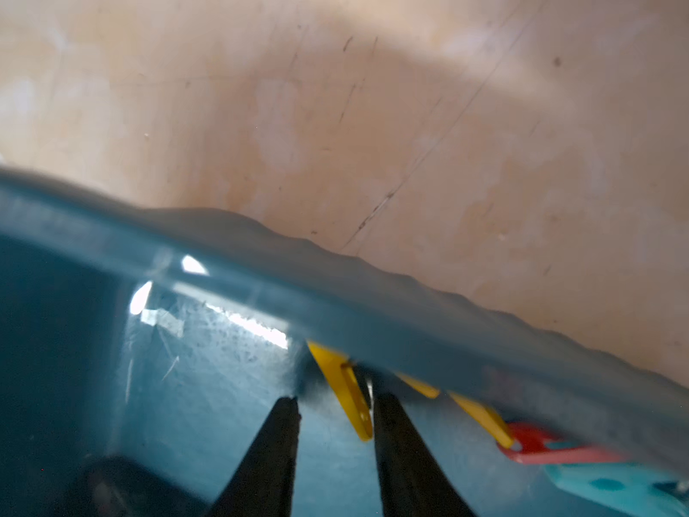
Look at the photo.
- How far off is the surface at (494, 262) from whoever took this picture?
- 0.095 metres
- What distance is the yellow clothespin at (346, 389) from the camera at?
- 0.090 metres
- What's the distance to the light blue peg at (606, 484) from the camera position?
- 0.095 metres
- Give me the range from the camera to the surface at (575, 488).
- 0.097 metres
- What's the camera's distance to the surface at (190, 158)?
- 0.090 metres
- Measure how far the yellow clothespin at (346, 389) and the light blue peg at (606, 484) are from each other.
- 0.086 metres
- How far off is the surface at (618, 120) from whoever took this picture?
- 0.085 metres
- Camera distance of the surface at (447, 211)?
- 0.092 metres
